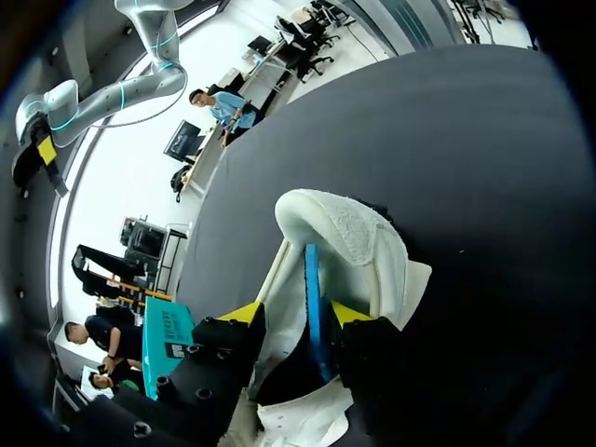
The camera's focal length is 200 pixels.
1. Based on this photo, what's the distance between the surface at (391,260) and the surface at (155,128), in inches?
~130.4 inches
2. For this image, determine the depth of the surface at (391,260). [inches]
~3.5 inches
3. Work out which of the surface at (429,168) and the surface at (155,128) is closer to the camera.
the surface at (429,168)
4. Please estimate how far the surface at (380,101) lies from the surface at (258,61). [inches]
~153.4 inches
